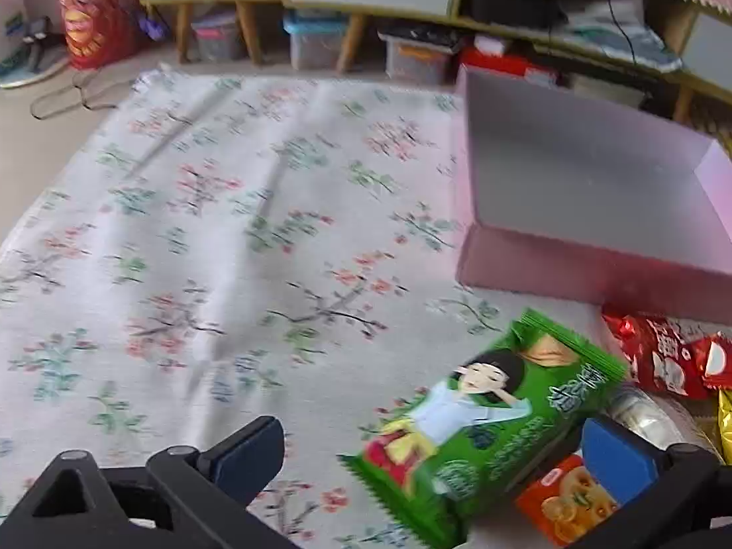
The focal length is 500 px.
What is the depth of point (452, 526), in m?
0.162
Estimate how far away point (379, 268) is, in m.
0.271
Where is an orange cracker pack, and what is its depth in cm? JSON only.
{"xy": [563, 502], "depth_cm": 16.3}
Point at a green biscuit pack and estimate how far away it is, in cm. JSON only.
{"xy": [490, 426], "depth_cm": 17.4}
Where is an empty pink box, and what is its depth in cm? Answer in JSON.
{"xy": [629, 267], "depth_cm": 25.7}
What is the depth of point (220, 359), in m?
0.218
